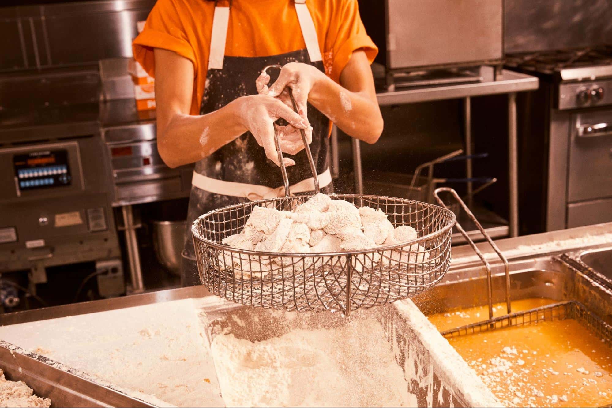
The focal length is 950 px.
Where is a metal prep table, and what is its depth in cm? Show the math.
Position in the image: (466, 94)
Edges: (332, 134), (515, 118)
Apparent span = sqrt((515 - 332)^2 + (134 - 118)^2) = 184 px
Actual span: about 47.2 cm
Depth = focal length * actual span / apparent span = 950 * 47.2 / 184 = 243.7 cm
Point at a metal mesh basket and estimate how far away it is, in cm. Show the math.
Position in the image: (324, 268)
Edges: (197, 266), (449, 255)
Apparent span = sqrt((449 - 197)^2 + (266 - 255)^2) = 252 px
Actual span: about 32.9 cm
Depth = focal length * actual span / apparent span = 950 * 32.9 / 252 = 124.0 cm
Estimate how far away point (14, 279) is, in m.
2.633
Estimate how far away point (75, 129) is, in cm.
242.9
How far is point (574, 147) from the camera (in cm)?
256.4
